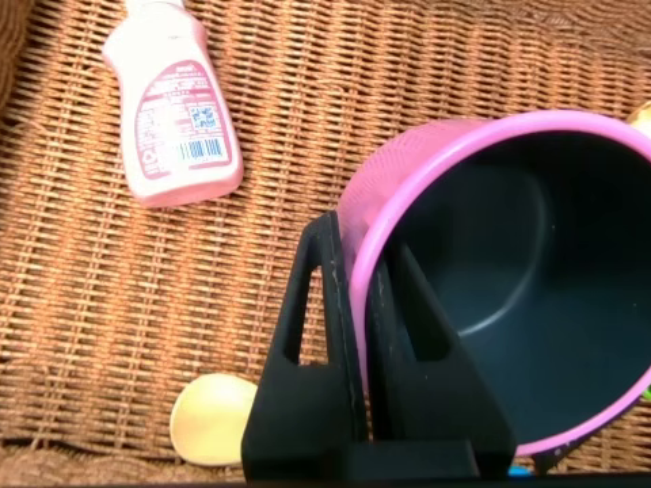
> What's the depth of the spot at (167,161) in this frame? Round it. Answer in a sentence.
The camera sees the spot at (167,161) at a depth of 20cm.
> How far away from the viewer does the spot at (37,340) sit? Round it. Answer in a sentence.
The camera sees the spot at (37,340) at a depth of 20cm.
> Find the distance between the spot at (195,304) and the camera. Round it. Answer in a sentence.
Seen from the camera, the spot at (195,304) lies at a depth of 22cm.
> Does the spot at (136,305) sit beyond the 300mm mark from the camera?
no
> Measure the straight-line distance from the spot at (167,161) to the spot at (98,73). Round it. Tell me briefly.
Straight-line distance, the spot at (167,161) to the spot at (98,73): 8cm.
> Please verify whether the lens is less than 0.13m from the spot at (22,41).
no
